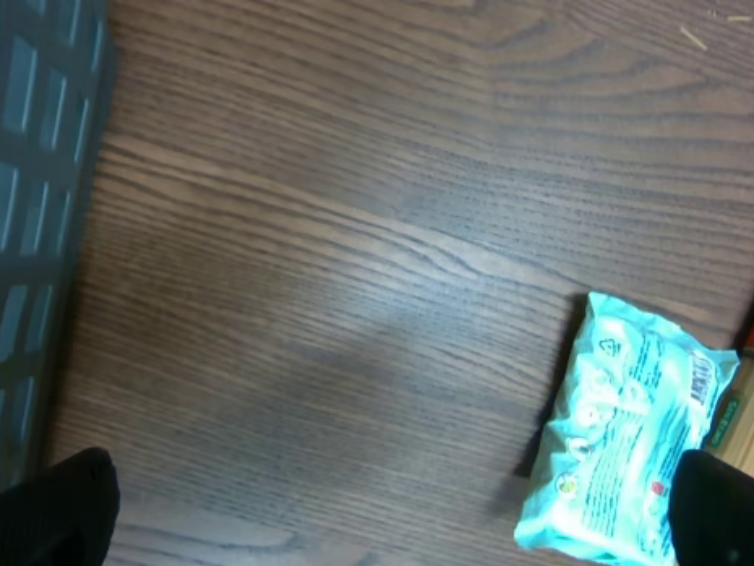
side offset from the fingertips to the green packet at <646, 378>: 12.3 cm to the right.
the green packet at <646, 378> offset from the gripper tips along pointing direction: 13.6 cm.
